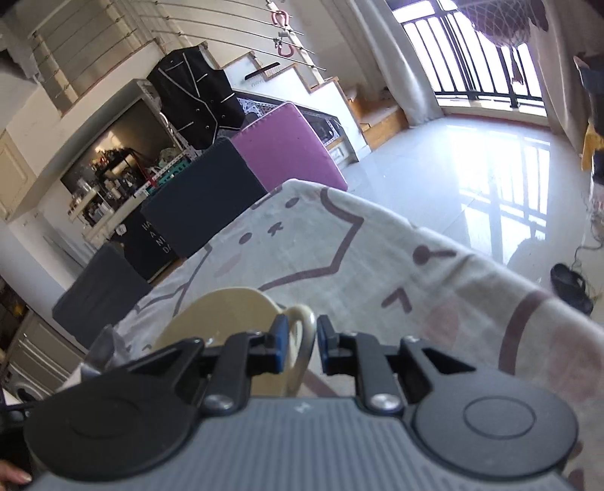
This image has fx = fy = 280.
Q1. Distance of pixel x=409, y=117 from the lens?
A1. 2.16 metres

Q2. please estimate depth for pixel x=506, y=351
A2. 0.12 metres

Q3. how much behind pixel x=463, y=456 is pixel x=241, y=105
A3. 1.62 metres

Q4. Tell me how far into the scene pixel x=316, y=105 sits, measured from the camera.
A4. 1.91 metres

Q5. Estimate depth: pixel x=147, y=105.
A5. 1.82 metres

